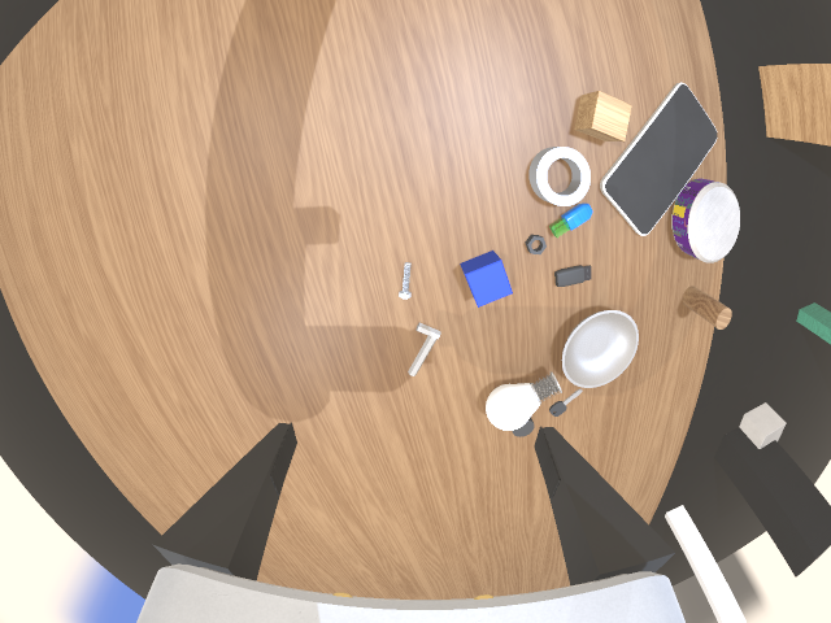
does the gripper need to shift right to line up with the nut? Yes.
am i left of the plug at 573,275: Yes.
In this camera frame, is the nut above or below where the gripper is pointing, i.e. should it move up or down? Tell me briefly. It's up.
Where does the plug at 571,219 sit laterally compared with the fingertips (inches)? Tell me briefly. 5.3 inches right or so.
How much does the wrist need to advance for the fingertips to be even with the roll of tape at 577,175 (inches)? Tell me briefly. Looks like 7.6 inches.
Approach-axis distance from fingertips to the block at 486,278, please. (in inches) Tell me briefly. Approximately 6.5 inches.
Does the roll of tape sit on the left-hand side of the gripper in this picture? No.
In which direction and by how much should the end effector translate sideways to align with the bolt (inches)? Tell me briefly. 0.4 inches left or so.
